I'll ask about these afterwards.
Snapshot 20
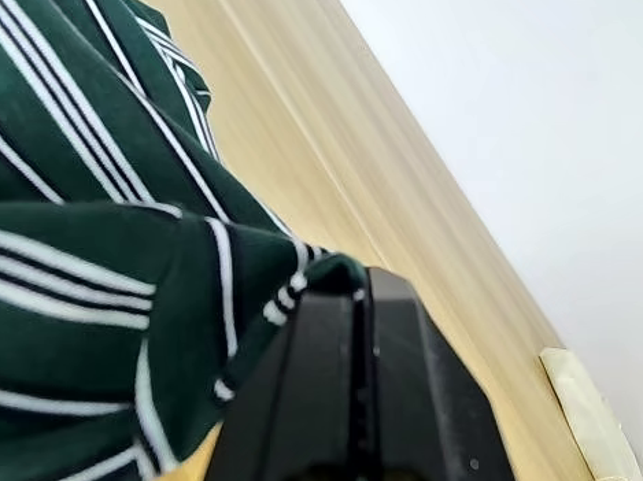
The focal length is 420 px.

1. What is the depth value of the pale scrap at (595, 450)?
54.6 cm.
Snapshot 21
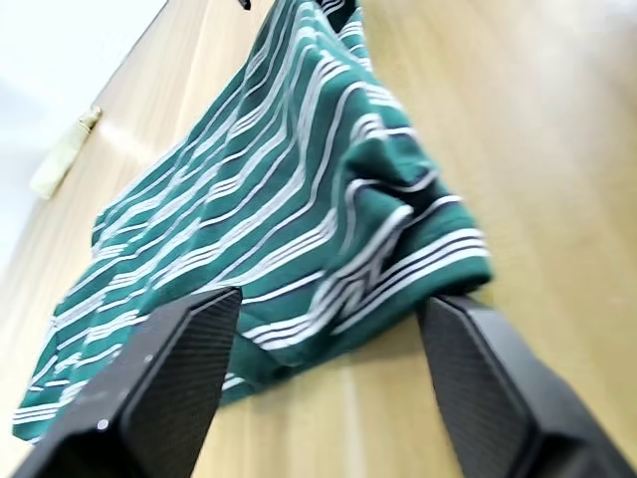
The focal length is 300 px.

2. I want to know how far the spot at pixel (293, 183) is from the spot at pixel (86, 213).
36.6 cm.
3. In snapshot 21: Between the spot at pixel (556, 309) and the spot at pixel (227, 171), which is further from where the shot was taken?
The spot at pixel (227, 171).
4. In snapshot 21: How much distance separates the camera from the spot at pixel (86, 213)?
38.0 cm.
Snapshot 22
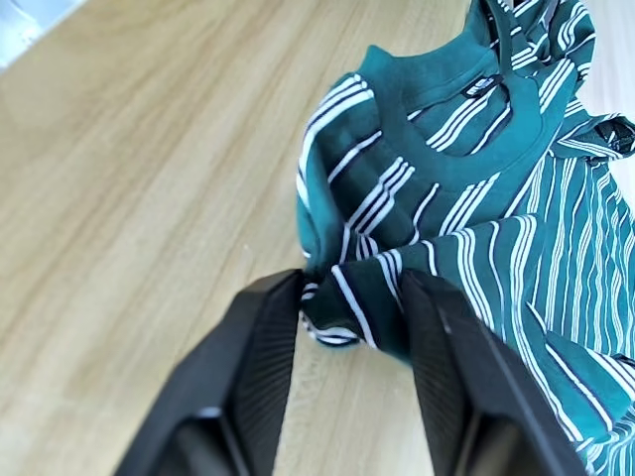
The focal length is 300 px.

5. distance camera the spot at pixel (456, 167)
15.6 cm.
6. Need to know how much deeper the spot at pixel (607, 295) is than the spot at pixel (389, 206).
9.3 cm.
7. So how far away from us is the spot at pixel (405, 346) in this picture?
9.3 cm.
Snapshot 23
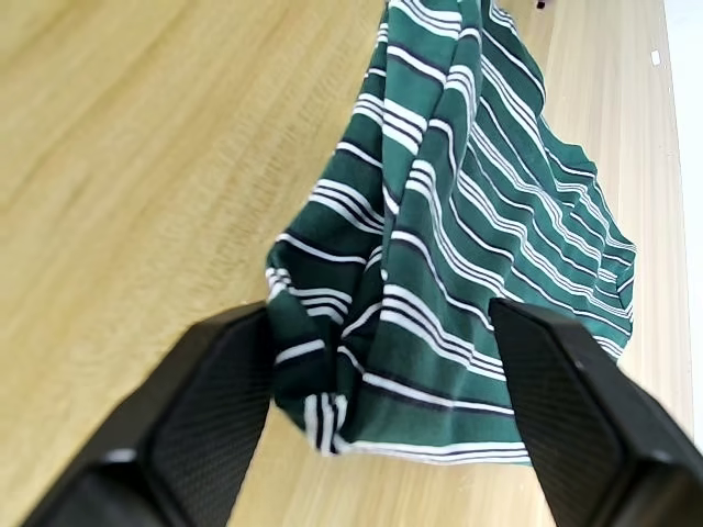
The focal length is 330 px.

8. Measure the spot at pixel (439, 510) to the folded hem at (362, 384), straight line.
12.3 cm.
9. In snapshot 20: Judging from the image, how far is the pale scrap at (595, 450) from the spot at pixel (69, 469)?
65.5 cm.
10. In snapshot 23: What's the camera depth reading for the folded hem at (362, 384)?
9.1 cm.
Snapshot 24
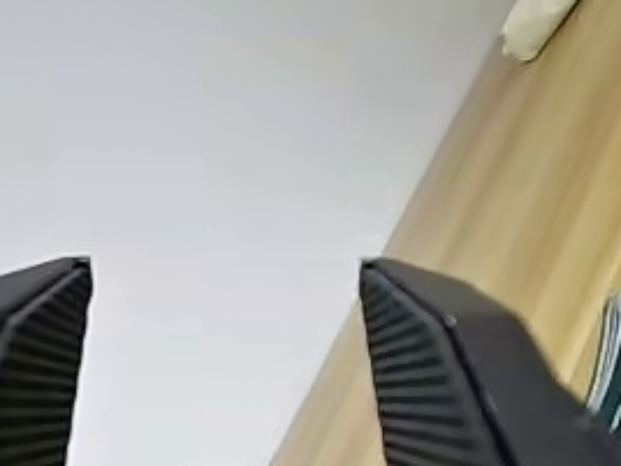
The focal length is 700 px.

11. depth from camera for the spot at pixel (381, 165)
73.9 cm.
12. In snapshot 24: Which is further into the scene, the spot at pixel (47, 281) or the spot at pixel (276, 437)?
The spot at pixel (276, 437).
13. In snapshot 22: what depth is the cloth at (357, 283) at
9.2 cm.
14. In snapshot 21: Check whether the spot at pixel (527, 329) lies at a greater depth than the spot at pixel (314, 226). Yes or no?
No.
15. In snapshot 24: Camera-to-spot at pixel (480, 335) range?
7.5 cm.
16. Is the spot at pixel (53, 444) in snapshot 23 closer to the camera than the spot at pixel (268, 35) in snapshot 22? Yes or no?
Yes.
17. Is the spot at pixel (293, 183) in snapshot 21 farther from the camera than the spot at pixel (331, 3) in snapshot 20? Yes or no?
No.
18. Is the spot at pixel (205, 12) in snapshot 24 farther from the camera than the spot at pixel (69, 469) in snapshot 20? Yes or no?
Yes.
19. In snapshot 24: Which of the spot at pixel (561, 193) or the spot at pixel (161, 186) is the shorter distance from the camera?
The spot at pixel (561, 193).
